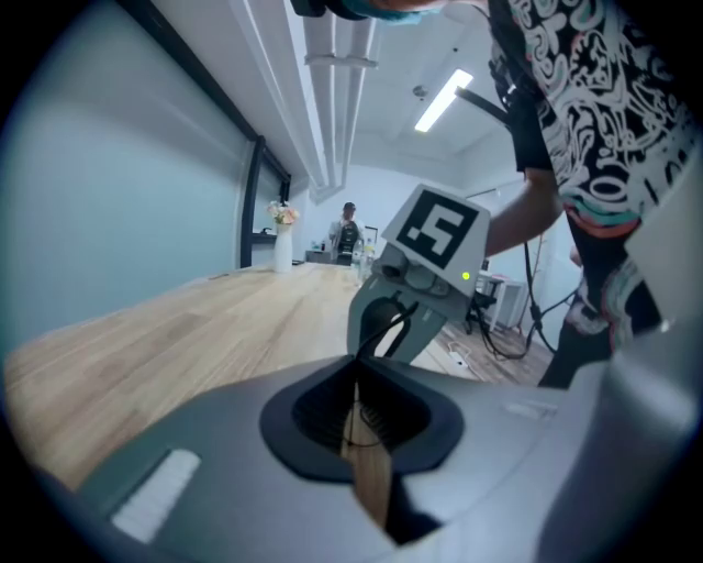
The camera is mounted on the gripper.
Input: Of the person at (347, 229) and the surface at (322, 208), which sits deeper in the scene?
Output: the surface at (322, 208)
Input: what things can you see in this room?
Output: there's a wooden table, a vase of flowers, some clear bottles, a gripper with a square marker, a ceiling light, pipes and a couple of people.
Input: Estimate the distance between the camera and the surface at (469, 302).
Output: about 12.8 cm
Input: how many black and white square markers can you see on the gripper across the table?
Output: just one
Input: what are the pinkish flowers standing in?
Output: vase
